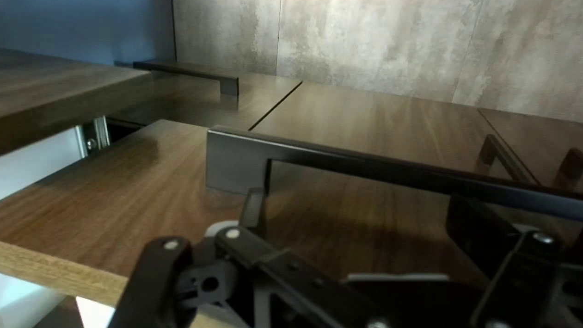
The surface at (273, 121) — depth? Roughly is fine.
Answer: 561 mm
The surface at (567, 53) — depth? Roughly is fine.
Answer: 755 mm
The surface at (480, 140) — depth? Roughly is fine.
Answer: 586 mm
